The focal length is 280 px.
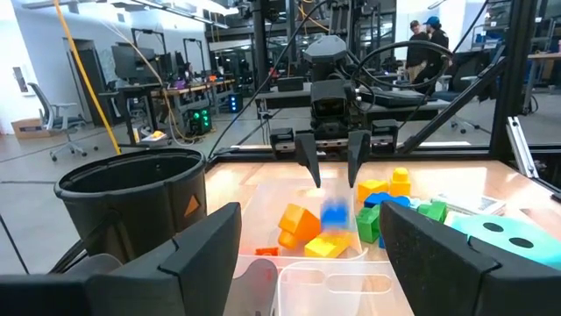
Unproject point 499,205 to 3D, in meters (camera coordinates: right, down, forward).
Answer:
(0.347, 0.072, 0.450)

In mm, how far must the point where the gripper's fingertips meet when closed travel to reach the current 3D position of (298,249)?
313

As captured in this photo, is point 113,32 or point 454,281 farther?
point 113,32

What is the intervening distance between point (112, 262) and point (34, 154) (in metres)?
5.27

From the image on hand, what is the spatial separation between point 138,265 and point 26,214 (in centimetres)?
330.1

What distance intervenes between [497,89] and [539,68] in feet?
16.48

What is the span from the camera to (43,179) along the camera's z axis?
3193 mm

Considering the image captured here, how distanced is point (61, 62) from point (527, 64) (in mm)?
5903

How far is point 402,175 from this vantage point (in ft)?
1.68

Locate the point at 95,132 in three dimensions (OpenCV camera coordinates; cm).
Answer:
(-316.6, -48.7, 474.4)

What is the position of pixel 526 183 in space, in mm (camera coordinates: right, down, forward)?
(487, 44, 561)

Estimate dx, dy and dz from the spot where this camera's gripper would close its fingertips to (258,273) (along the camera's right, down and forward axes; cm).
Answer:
(-3.3, 8.4, 15.1)

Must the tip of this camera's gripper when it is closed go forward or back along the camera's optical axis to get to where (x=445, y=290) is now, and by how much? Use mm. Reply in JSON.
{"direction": "back", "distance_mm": 40}

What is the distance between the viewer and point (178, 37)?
4.93m

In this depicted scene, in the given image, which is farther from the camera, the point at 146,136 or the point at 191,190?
the point at 146,136

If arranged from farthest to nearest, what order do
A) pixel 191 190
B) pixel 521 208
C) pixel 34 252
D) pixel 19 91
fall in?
1. pixel 19 91
2. pixel 34 252
3. pixel 521 208
4. pixel 191 190

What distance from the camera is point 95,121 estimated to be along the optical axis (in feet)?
15.81

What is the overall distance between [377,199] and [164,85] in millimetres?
4151

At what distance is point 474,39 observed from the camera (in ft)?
13.26

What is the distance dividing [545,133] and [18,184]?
5.79m

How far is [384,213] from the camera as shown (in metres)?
0.10

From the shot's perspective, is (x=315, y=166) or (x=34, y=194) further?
(x=34, y=194)

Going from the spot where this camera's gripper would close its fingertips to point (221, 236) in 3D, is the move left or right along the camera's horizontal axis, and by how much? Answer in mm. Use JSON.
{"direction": "left", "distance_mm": 28}

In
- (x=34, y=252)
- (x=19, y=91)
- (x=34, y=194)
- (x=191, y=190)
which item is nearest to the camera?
(x=191, y=190)

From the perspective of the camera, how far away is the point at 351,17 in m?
0.55

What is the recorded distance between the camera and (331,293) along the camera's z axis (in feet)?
0.84

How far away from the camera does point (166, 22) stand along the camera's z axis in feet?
15.78
